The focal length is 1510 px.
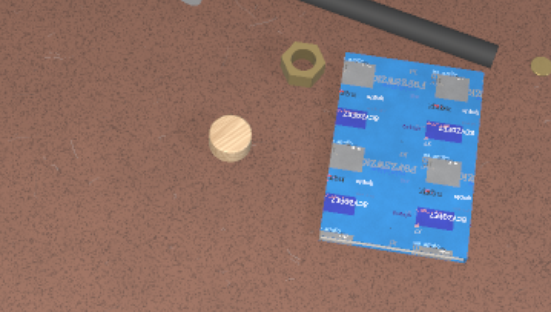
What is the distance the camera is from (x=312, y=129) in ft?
4.88

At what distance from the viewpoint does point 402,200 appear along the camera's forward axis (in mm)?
1446

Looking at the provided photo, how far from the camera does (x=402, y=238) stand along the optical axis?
142.9cm

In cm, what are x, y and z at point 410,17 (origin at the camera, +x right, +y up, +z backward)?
(13.5, 13.8, -152.1)

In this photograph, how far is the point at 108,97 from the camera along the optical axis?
1493 millimetres

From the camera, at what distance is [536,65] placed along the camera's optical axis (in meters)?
1.53

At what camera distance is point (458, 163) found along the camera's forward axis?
1467 mm

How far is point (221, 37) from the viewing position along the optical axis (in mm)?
1530

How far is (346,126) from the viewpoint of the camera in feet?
4.85

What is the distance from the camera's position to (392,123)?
4.864ft
